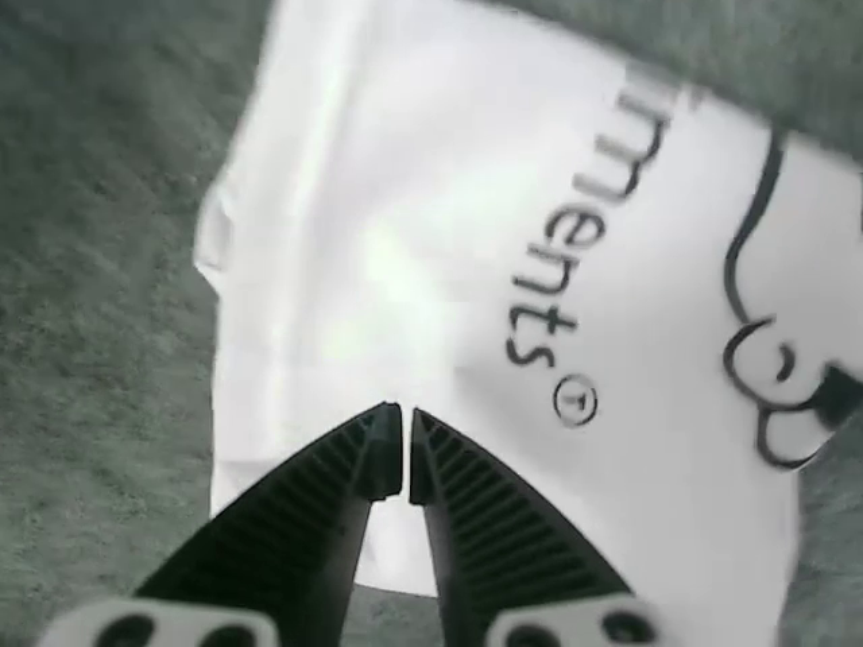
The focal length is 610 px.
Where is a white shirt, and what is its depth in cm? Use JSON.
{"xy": [445, 243], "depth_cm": 15.0}
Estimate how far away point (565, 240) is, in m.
0.154
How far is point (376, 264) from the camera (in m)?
0.152
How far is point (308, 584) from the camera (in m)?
0.083
